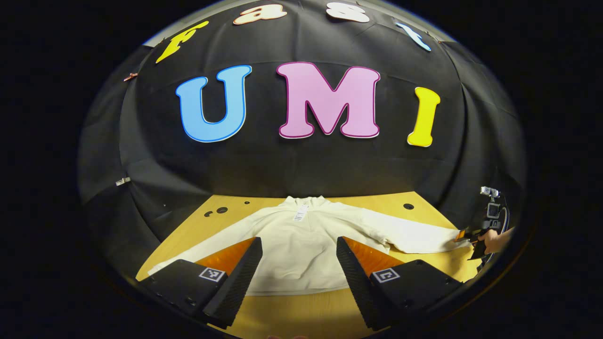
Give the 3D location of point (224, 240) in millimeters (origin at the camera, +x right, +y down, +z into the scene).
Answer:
(-251, 251, 409)

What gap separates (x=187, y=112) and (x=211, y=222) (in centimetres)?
51.6

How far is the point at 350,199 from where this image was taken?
640 millimetres

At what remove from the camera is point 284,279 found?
0.281 metres

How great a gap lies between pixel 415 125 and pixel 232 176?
80.9 centimetres

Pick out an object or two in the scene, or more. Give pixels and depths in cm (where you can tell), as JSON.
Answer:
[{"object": "cream long-sleeved garment", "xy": [301, 254], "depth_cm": 36.7}, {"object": "wooden table", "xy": [301, 315]}]

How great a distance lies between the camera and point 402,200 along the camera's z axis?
581 millimetres

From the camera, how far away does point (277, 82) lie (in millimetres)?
407

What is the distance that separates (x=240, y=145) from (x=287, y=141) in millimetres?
179

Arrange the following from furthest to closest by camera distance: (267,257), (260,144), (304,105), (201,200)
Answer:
(201,200) → (260,144) → (304,105) → (267,257)

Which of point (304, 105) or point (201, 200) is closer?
point (304, 105)

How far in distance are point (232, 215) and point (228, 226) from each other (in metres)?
0.072

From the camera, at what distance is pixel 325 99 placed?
0.427 metres

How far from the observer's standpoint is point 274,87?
0.415 metres

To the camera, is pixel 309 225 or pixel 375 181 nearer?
pixel 309 225

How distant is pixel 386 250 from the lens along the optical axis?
0.323 meters

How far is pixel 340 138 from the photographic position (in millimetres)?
499

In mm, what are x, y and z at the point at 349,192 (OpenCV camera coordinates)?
(212, 93, 630)
